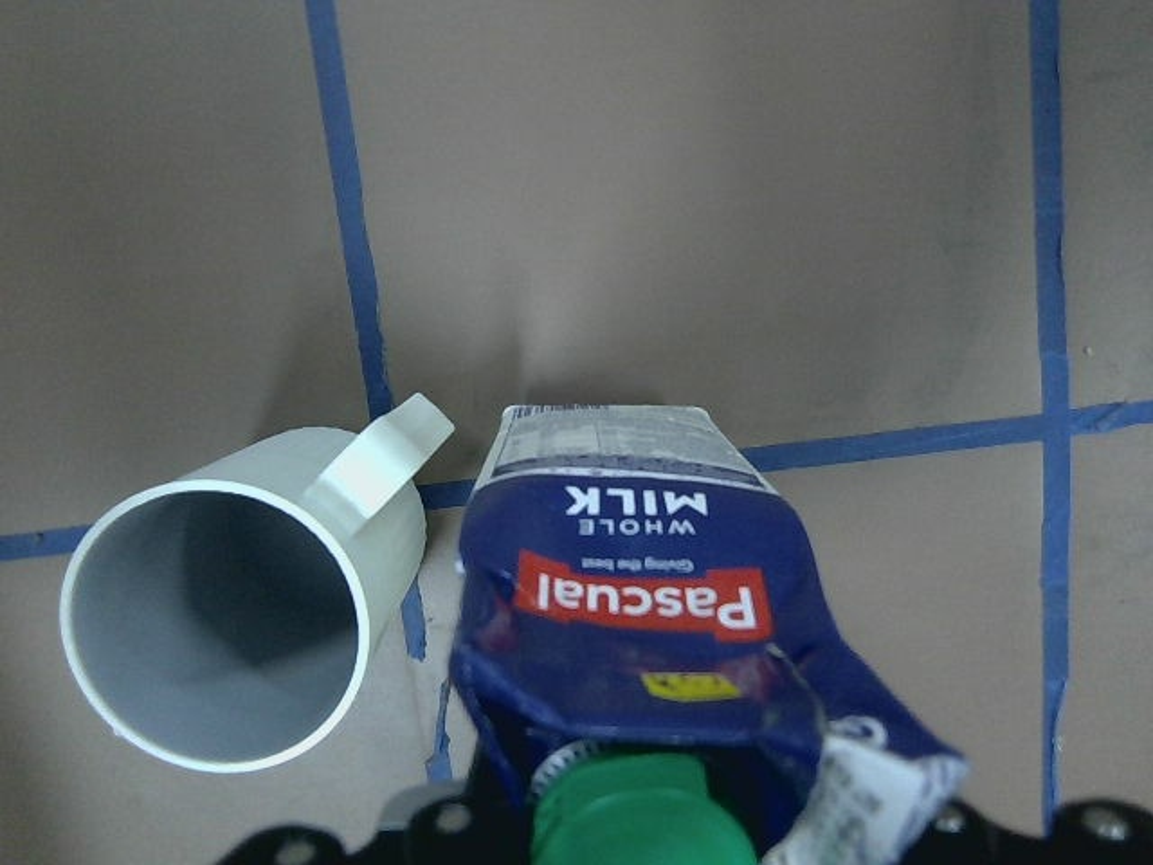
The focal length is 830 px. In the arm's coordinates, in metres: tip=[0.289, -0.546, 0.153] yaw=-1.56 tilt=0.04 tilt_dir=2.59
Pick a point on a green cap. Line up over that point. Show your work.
Green cap: at (633, 802)
Going straight down, the gripper lands at: (622, 535)
Error right in the picture ≈ -0.004 m
Error up in the picture ≈ 0.014 m (measured in the arm's xy plane; from this camera angle, the point appears below the landing spot)
Picture right, in the arm's axes = (cos(yaw), sin(yaw)) = (cos(-1.56), sin(-1.56)) = (0.011, -1.000)
Picture up, in the arm's axes = (-sin(yaw), cos(yaw)) = (1.000, 0.011)
Move = error right × picture right + error up × picture up = -0.004 × (0.011, -1.000) + 0.014 × (1.000, 0.011) = (0.014, 0.004) m
Goal = tip + move = (0.289, -0.546) + (0.014, 0.004) = (0.303, -0.542) m
Distance to move = √(0.014² + 0.004²) = 0.015 m
Lined up to begin with (within 0.02 m)? 0.015 < 0.02, so yes
